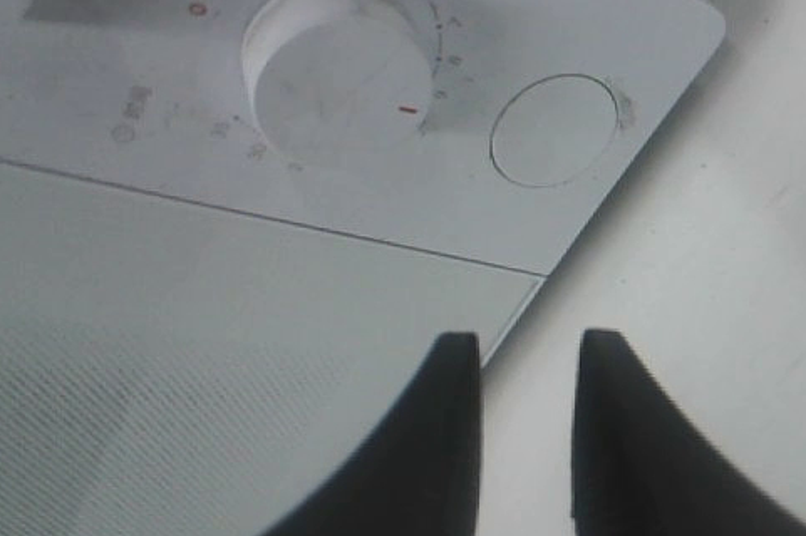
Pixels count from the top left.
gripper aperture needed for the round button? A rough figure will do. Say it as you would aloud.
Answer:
thirty-six millimetres
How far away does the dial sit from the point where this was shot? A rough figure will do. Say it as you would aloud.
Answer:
one hundred seventy millimetres
